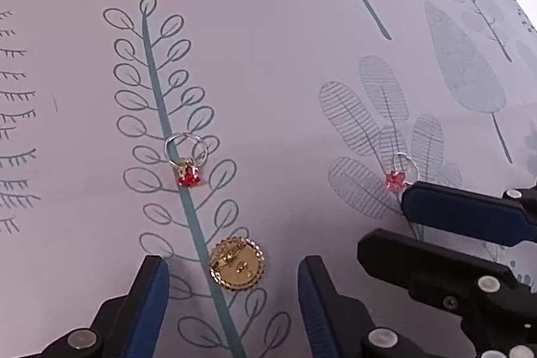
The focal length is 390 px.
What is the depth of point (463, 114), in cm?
20.6
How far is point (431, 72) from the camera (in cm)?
21.3
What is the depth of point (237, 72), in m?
0.18
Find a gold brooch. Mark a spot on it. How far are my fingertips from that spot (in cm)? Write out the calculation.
Where the fingertips would meet: pixel (234, 263), depth ~ 13.1 cm
Gold brooch: pixel (235, 259), depth ~ 14.6 cm
Forward = object depth - fingertip depth = 14.6 - 13.1 = 1.5 cm
Right of the fingertips ~ 0.1 cm
Down from the fingertips ~ 0.3 cm
Straight-line distance = sqrt(forward**2 + right**2 + down**2) = sqrt(1.5**2 + 0.1**2 + 0.3**2) = 1.5 cm
